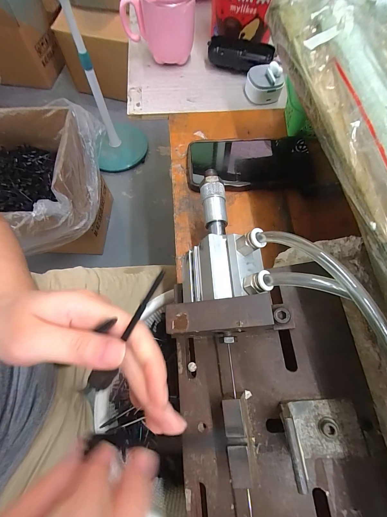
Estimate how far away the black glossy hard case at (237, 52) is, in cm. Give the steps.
Endpoints: (207, 47), (273, 59)
True size ~ 11.3 cm
Size in the image = sqrt((273 - 207)**2 + (59 - 47)**2) = 67 px
Focal length ~ 240 px
Depth = focal length * true size / size in the image = 240 * 11.3 / 67 = 40.5 cm
